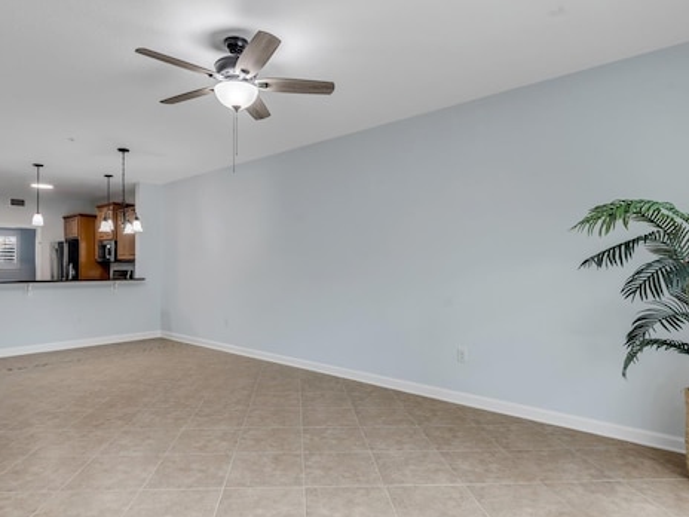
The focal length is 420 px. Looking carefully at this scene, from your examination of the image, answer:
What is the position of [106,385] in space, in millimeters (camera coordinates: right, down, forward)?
(-2548, 1353, 4210)

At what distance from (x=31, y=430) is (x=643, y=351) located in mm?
4569

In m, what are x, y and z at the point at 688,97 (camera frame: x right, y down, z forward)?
(2.29, -1.08, 3.05)

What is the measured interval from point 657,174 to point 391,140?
7.30ft

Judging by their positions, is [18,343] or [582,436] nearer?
[582,436]

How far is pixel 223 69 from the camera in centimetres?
274

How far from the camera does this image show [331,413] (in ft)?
11.8

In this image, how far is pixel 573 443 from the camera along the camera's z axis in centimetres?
311

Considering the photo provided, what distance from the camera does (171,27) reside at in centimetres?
252

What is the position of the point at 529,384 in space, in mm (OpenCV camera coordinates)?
(1509, 1041, 3580)

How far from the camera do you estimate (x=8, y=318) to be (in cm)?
541

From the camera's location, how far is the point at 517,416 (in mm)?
3598

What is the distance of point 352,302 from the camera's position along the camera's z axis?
4.67 metres

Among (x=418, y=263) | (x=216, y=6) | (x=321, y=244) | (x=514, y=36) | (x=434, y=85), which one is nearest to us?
(x=216, y=6)

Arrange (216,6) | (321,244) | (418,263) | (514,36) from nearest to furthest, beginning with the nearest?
1. (216,6)
2. (514,36)
3. (418,263)
4. (321,244)

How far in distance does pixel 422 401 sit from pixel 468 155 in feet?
7.58

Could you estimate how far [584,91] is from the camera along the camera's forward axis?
134 inches

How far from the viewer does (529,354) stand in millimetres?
3572

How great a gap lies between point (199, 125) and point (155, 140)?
802 mm

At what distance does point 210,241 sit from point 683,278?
17.9ft

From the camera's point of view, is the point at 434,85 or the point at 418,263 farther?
the point at 418,263

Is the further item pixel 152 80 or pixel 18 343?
pixel 18 343

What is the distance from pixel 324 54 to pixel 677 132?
8.12 ft
